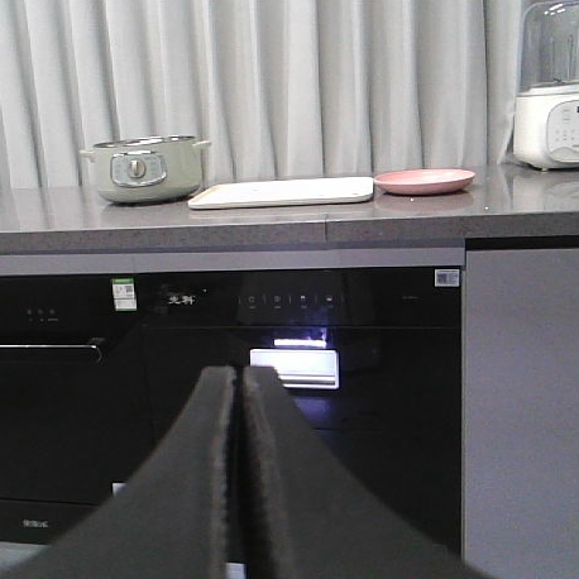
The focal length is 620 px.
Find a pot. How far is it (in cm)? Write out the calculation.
Location: (152, 168)
Edges: (96, 175), (200, 164)
Apparent span = √((200 - 96)² + (175 - 164)²) = 105 px
Actual span ≈ 23.6 cm
Distance = focal length · actual span / apparent span = 620 · 23.6 / 105 = 139.4 cm
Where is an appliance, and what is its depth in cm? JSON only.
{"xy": [570, 92], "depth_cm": 136.5}
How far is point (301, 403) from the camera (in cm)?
120.0
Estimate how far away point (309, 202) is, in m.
1.240
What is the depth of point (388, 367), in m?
1.144
